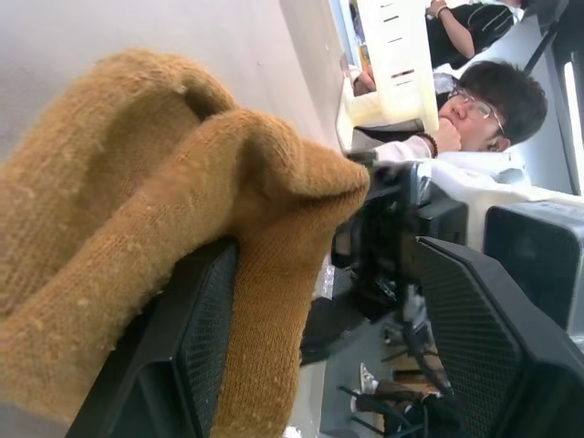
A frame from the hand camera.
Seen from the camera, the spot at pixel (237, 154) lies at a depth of 8 cm.
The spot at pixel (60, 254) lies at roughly 6 cm from the camera.
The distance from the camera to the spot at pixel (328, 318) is 16 cm.
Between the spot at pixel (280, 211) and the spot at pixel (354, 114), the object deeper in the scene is the spot at pixel (354, 114).
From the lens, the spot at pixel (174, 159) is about 7 cm away.
